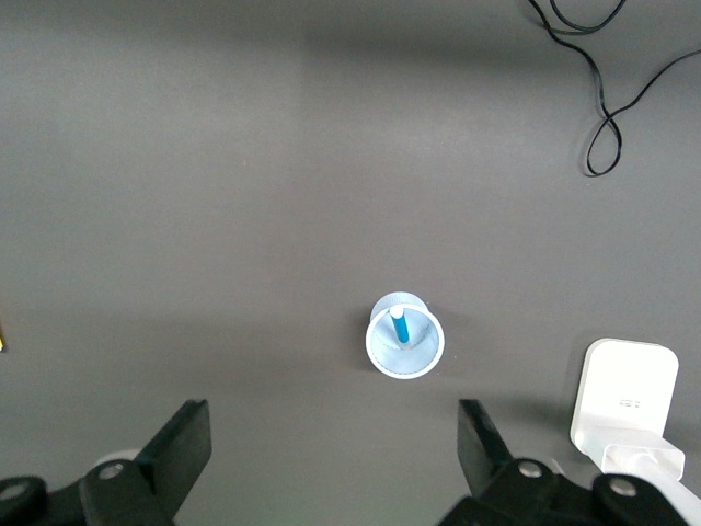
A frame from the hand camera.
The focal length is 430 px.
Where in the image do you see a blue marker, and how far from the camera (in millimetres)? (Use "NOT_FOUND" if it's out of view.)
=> (400, 327), 505 mm
